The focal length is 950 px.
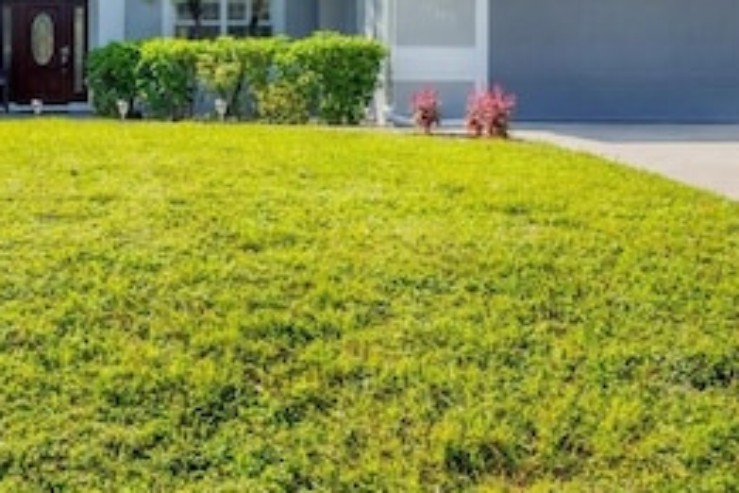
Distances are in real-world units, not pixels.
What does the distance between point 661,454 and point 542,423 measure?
1.34 feet

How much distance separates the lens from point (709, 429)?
3.83 metres

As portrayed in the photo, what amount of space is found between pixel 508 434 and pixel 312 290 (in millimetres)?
1203

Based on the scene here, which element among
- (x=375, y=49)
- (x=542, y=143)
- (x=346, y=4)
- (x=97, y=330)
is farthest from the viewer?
(x=346, y=4)

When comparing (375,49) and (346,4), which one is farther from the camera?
(346,4)

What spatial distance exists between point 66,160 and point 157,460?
388cm

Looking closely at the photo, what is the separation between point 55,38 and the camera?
15259 mm

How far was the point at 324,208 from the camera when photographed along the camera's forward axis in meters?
5.70

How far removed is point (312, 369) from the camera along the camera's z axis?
3974 millimetres

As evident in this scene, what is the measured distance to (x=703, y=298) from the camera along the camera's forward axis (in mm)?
4699

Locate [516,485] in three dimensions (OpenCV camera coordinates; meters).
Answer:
(0.48, 0.80, 3.52)

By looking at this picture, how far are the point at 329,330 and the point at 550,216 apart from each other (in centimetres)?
198

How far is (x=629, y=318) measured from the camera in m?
4.49

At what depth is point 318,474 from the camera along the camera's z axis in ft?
11.4

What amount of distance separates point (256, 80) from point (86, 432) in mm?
8895

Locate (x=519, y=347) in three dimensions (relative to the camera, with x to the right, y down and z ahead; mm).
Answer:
(614, 404, 4242)

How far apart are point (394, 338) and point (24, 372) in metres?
1.55

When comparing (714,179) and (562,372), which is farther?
(714,179)

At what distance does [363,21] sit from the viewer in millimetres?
14596

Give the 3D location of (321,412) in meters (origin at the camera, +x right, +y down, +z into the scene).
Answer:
(-0.20, 0.62, 3.77)

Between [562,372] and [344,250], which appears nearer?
[562,372]

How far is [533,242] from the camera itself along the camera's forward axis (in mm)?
5216

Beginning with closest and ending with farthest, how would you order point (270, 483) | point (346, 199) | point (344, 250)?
1. point (270, 483)
2. point (344, 250)
3. point (346, 199)
